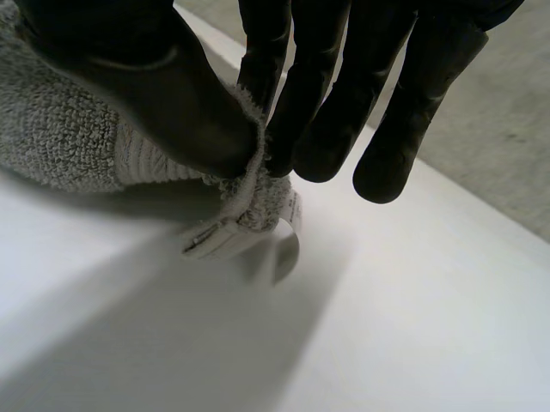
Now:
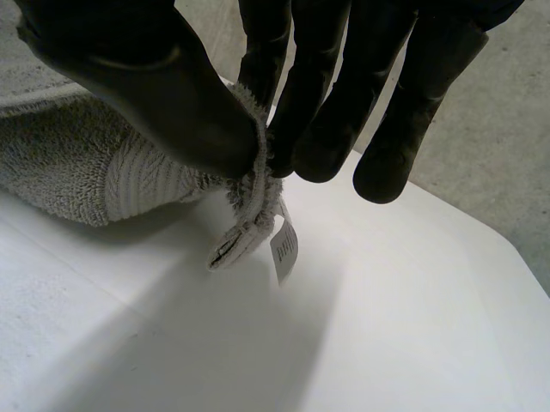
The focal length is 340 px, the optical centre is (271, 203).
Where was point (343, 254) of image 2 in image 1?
[447, 284]
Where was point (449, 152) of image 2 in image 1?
[536, 175]
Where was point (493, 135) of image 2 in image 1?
out of view
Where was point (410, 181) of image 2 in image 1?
[486, 202]
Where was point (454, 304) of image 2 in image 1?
out of view
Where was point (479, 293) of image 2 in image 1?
out of view
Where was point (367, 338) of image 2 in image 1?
[491, 386]
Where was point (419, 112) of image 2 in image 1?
on the gripper
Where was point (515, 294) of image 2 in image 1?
out of view
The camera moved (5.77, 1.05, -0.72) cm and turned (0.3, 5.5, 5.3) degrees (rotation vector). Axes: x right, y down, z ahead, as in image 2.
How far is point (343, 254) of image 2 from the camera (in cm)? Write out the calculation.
In image 1: (447, 284)
Lens distortion: small
Without the rotation = (447, 284) rotated by (-0.3, -5.5, -5.3) degrees = (414, 268)
Parallax in x = 414 − 343 = 71 px
Pixels from centre = 414 − 271 = 143 px
Depth = (focal length × move right − pixels from centre × move ahead) / parallax = (340 × 5.77 − 143 × (-0.72)) / 71 = (1961.8 − (-102.96)) / 71 = 2064.76 / 71 = 29.1 cm
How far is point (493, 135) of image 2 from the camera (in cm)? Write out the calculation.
In image 1: out of view, so can't triangulate
Depth by eye ≈ 55.4 cm
